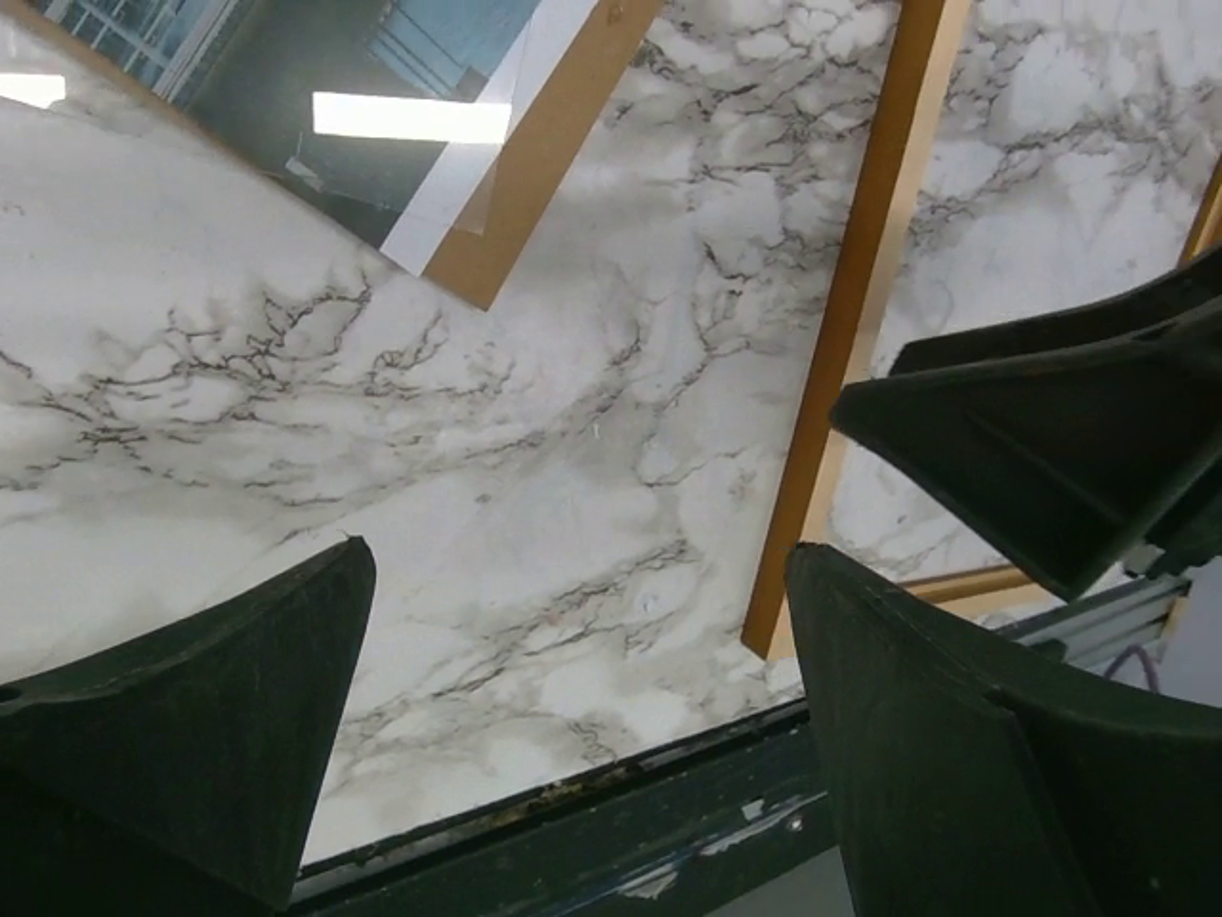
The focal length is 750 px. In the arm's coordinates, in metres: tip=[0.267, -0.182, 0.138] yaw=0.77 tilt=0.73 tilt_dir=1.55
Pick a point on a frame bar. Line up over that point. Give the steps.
Frame bar: pixel (863, 325)
Going straight down, the gripper lands at: (394, 405)
Gap right in the image: about 0.198 m
Gap up in the image: about 0.009 m
Image right, in the arm's axes = (cos(yaw), sin(yaw)) = (cos(0.77), sin(0.77)) = (0.718, 0.696)
Image up, in the arm's axes = (-sin(yaw), cos(yaw)) = (-0.696, 0.718)
Move = gap right * image right + gap up * image up = 0.198 * (0.718, 0.696) + 0.009 * (-0.696, 0.718) = (0.136, 0.144) m
Goal = tip + move = (0.267, -0.182) + (0.136, 0.144) = (0.403, -0.038) m
Distance to move = sqrt(0.136^2 + 0.144^2) = 0.198 m
Lined up already (within 0.02 m)? 0.198 >= 0.02, so no
